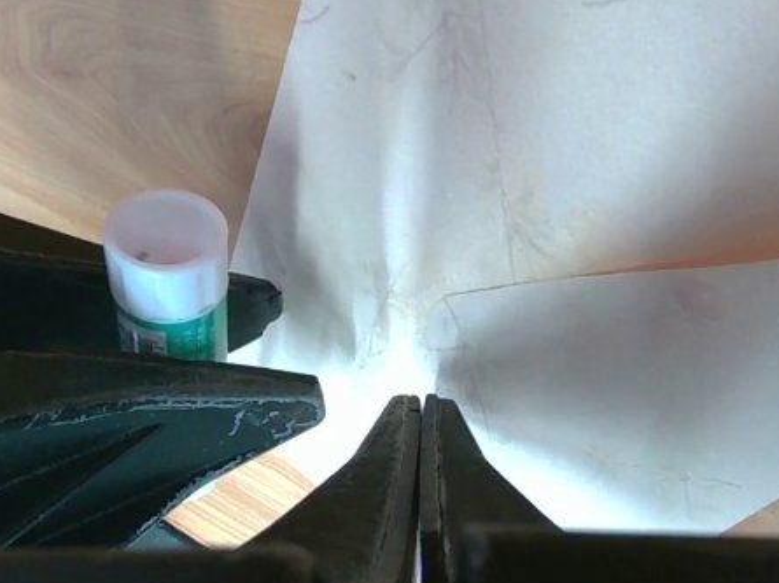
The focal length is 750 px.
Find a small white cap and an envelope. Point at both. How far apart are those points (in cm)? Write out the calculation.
Small white cap: at (167, 231), depth: about 12.1 cm
Envelope: at (636, 219), depth: about 11.2 cm
Gap in the image plane: about 7.3 cm
Depth gap = 12.1 - 11.2 = 0.9 cm
Distance = sqrt(gap in the image plane^2 + depth gap^2) = sqrt(7.3^2 + 0.9^2) = 7.4 cm
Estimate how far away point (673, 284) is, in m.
0.114
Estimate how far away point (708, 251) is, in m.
0.108
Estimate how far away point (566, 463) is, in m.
0.144
